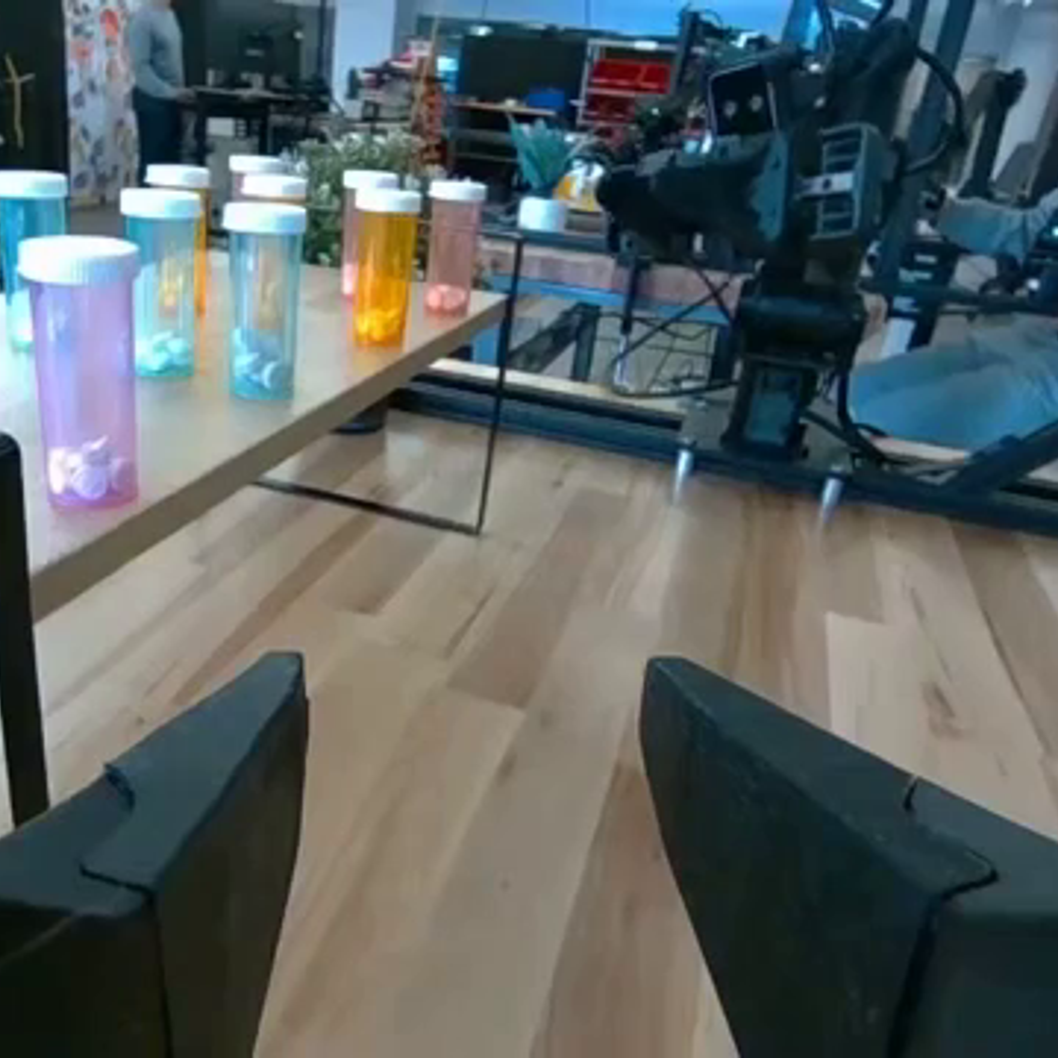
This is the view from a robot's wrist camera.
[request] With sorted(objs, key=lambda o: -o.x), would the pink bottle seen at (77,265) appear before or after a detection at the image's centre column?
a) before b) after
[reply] b
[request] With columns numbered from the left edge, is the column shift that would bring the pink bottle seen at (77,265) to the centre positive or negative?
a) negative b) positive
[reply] b
